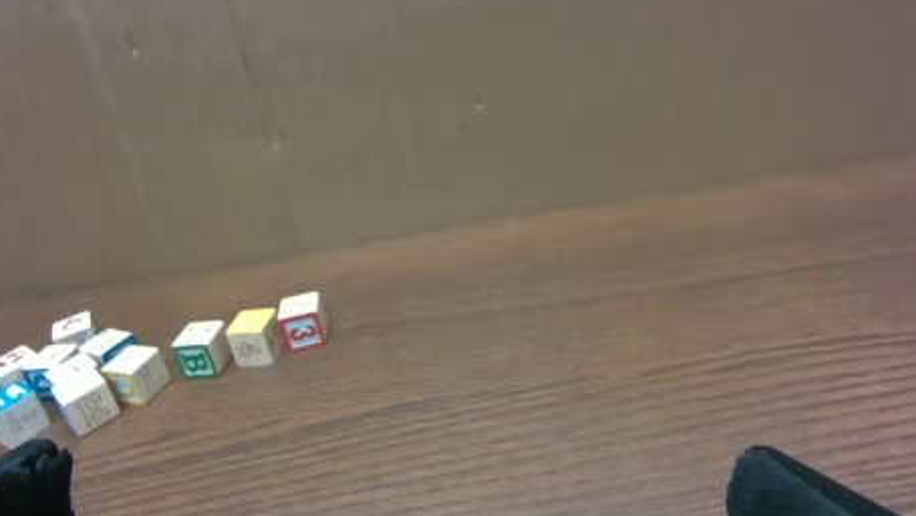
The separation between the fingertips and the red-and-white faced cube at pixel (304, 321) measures three hundred ninety-five millimetres.
